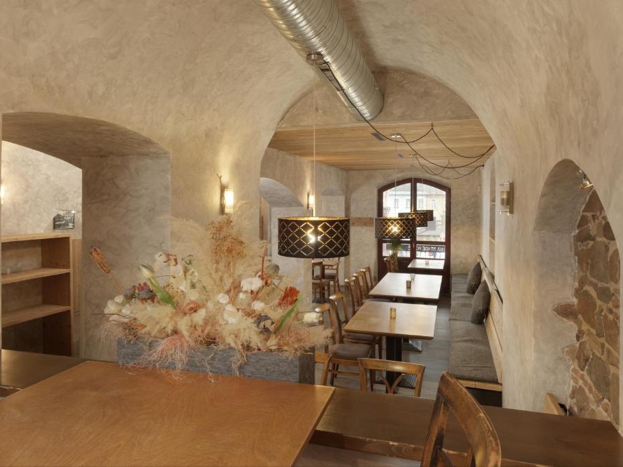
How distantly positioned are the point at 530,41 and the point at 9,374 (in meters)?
2.77

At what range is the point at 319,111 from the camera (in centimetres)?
545

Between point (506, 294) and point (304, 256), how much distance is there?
2393 millimetres

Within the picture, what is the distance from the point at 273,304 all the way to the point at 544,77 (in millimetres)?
1560

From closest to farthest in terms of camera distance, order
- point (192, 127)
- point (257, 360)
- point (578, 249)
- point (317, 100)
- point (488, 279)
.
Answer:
point (257, 360) → point (578, 249) → point (192, 127) → point (317, 100) → point (488, 279)

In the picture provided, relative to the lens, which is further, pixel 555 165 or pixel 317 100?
pixel 317 100

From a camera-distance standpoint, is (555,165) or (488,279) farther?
(488,279)

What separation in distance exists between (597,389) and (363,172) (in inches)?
405

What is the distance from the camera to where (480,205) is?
11.2m

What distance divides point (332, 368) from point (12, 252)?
3449mm

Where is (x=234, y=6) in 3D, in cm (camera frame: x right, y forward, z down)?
(-53, 330, -157)

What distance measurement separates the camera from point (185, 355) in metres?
1.87

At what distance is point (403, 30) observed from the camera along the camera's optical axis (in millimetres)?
3889

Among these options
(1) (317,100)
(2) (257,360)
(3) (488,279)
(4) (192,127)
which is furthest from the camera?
(3) (488,279)

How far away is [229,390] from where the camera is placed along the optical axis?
1.60 m

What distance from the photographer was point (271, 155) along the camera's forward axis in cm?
730

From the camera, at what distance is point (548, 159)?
2.35m

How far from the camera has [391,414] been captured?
1843mm

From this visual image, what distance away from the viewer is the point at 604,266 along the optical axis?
2.33m

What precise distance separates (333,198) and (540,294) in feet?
31.6

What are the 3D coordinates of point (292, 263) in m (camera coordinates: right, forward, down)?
(-0.33, 8.51, 0.54)

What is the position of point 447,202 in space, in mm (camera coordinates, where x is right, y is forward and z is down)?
(3342, 11916, -769)

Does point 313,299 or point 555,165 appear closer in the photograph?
point 555,165
